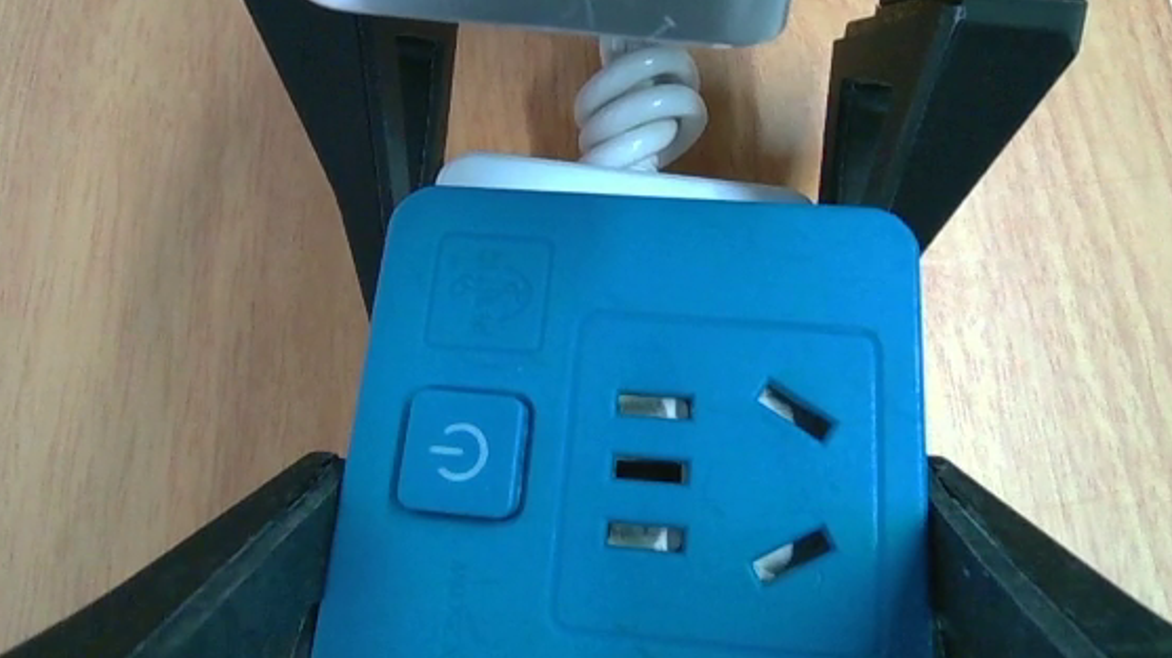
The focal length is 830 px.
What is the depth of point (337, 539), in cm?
8.1
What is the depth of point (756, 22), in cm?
6.7
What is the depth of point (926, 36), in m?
0.124
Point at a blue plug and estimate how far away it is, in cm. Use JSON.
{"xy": [636, 495], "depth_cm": 8.0}
